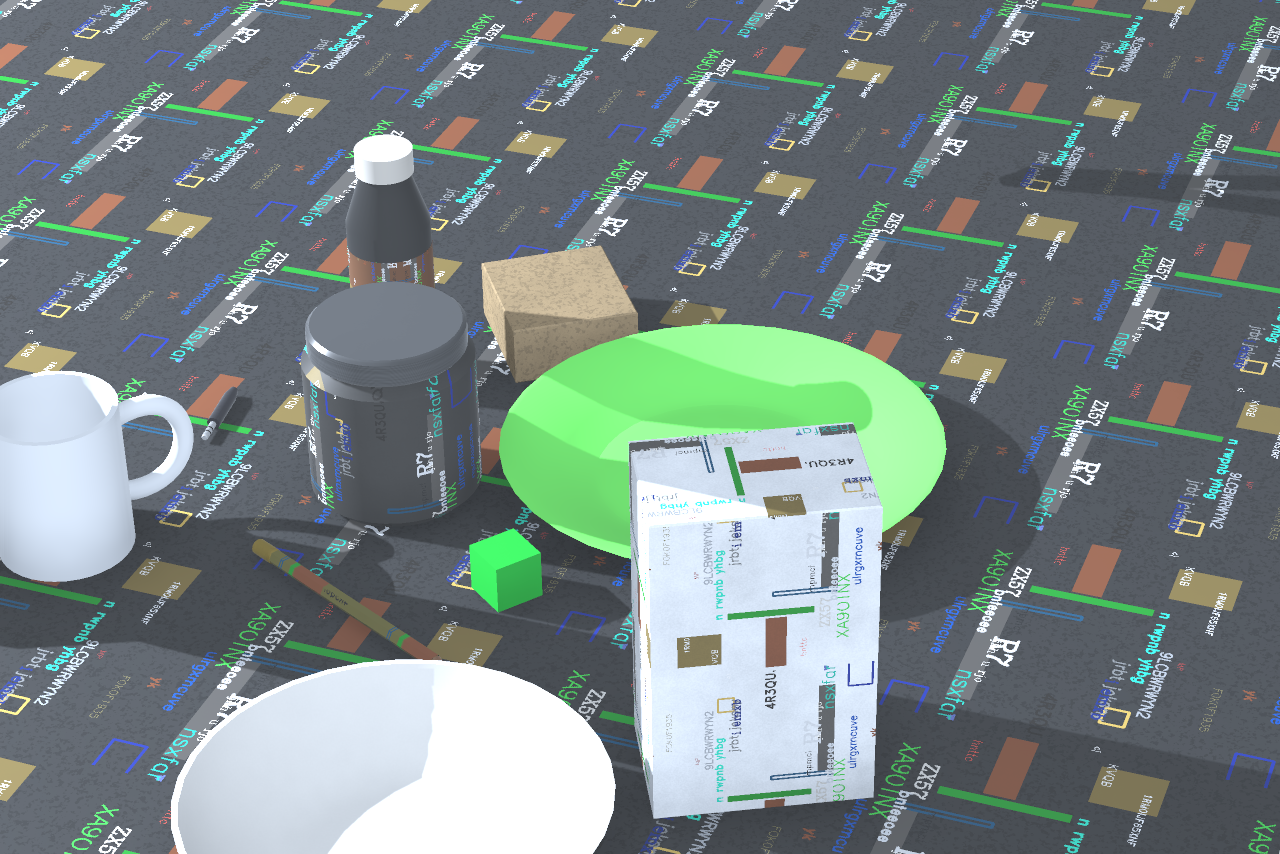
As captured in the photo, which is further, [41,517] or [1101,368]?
[1101,368]

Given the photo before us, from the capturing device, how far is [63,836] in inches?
52.21

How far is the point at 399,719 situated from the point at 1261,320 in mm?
572

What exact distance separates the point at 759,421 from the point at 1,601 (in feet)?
1.29

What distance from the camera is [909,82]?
6.290ft

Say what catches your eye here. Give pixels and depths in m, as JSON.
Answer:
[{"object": "cube", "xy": [506, 570], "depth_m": 1.448}, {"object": "plug", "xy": [220, 411], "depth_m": 1.598}]

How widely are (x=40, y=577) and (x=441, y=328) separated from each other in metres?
0.23

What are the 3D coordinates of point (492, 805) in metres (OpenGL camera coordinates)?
(-0.064, -0.164, -1.332)

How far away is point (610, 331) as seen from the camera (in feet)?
5.34

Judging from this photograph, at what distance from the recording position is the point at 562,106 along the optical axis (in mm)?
1897

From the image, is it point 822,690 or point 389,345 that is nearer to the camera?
point 822,690

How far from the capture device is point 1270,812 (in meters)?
1.33

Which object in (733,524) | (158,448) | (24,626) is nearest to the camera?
(733,524)

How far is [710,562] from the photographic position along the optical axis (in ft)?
4.13

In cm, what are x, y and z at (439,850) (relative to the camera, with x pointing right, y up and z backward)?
(-8.5, -18.0, -130.8)

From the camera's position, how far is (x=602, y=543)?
146.5 cm

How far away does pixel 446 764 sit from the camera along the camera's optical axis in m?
1.35

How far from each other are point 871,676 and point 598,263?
1.418 feet
